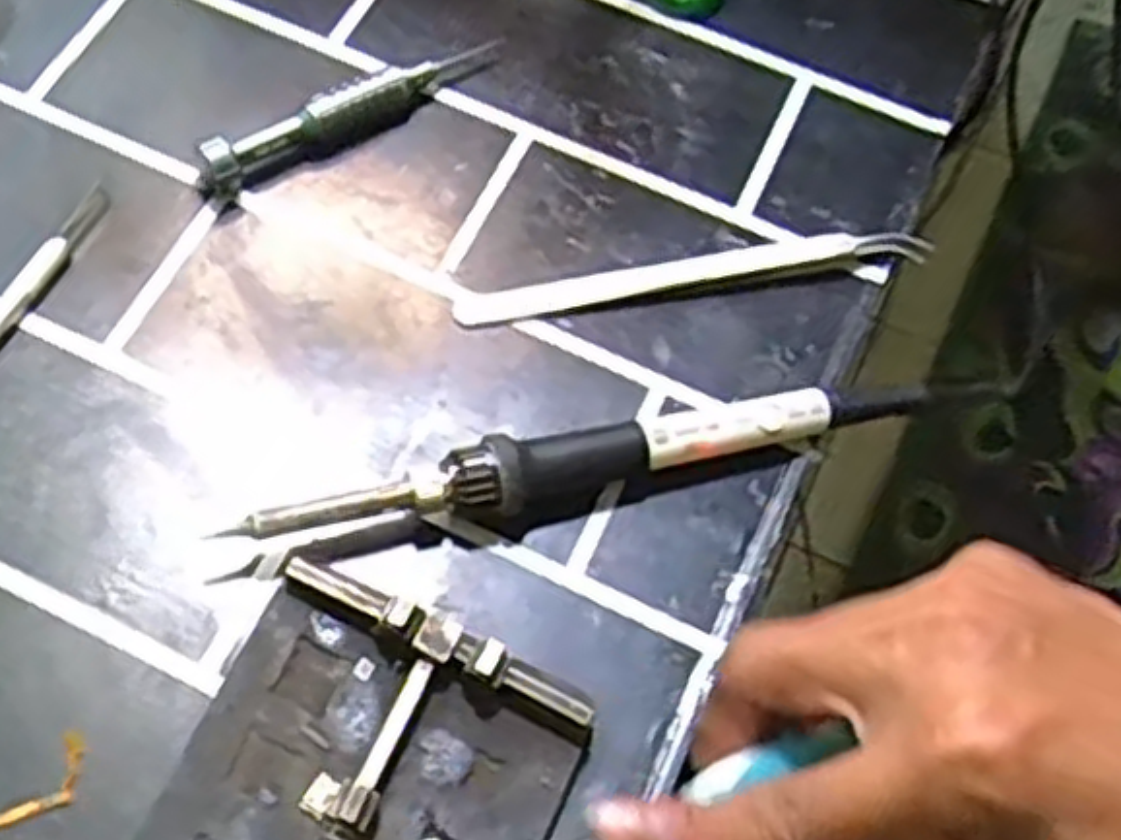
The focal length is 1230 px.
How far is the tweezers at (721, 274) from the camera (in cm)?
38.5
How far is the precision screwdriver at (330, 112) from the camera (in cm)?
40.4
